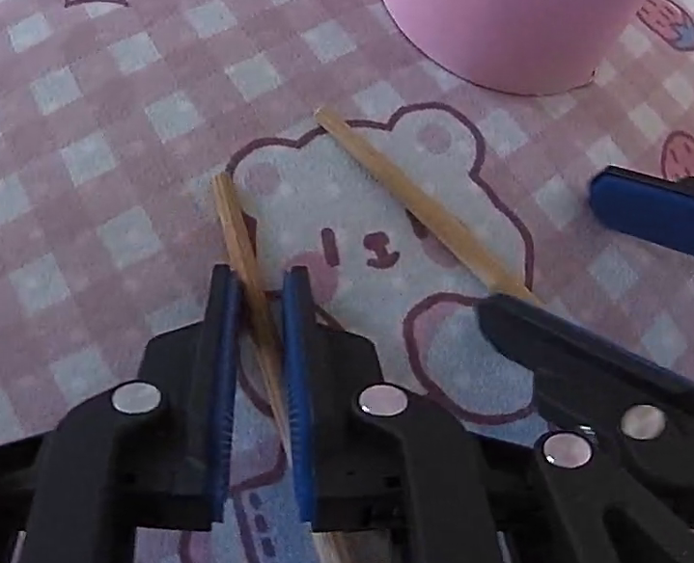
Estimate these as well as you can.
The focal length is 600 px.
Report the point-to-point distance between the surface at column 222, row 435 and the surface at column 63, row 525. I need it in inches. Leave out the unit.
1.1

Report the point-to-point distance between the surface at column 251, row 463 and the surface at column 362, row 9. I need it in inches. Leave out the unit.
4.9

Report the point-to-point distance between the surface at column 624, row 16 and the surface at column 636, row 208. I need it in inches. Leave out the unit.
2.0

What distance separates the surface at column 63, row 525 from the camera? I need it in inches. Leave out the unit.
2.3

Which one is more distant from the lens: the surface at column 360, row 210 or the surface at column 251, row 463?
surface at column 360, row 210

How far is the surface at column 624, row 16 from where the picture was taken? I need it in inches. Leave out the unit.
5.4

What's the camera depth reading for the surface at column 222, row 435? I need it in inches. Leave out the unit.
3.3

